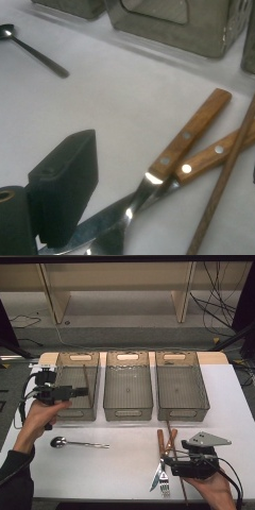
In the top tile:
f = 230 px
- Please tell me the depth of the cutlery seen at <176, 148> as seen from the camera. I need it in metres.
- 0.160 m
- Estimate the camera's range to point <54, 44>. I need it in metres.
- 0.306 m
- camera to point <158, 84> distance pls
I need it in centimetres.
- 22.5 cm
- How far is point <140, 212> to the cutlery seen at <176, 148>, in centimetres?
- 5.1 cm
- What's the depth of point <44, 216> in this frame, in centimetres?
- 7.0 cm
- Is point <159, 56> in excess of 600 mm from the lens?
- No
